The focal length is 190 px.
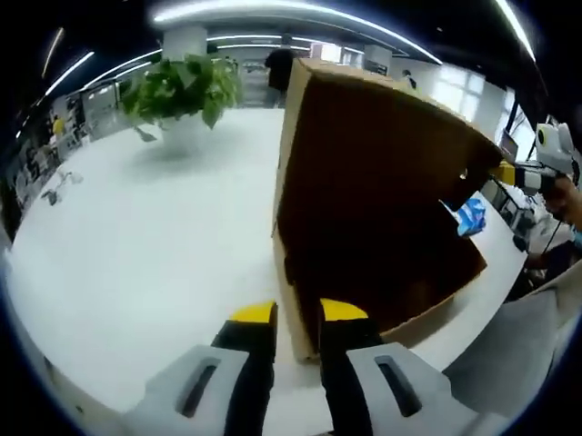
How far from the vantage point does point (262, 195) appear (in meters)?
0.370

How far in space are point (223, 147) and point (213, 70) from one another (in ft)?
0.785

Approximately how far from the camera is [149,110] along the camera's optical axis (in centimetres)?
29.2

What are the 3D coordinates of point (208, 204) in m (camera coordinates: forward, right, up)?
(0.335, -0.168, 0.022)

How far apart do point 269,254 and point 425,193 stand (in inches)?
9.73

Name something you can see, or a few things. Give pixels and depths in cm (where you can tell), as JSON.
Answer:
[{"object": "white table", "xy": [136, 236], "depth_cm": 25.4}, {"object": "blue packet", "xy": [471, 216]}, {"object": "brown cardboard shoe box", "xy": [365, 305], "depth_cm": 21.5}]

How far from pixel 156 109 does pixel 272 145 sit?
1.164ft

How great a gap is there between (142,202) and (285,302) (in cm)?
36.5

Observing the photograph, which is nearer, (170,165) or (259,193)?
(259,193)

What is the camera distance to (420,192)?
0.754ft

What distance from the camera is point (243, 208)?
13.33 inches

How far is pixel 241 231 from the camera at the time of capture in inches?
11.78

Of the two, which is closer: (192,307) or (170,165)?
(192,307)

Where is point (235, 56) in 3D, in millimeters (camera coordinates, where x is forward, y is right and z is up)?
(3649, -1703, 4327)

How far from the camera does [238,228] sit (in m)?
0.302

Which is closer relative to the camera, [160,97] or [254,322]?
[254,322]

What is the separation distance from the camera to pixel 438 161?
188 millimetres

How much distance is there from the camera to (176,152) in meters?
0.459
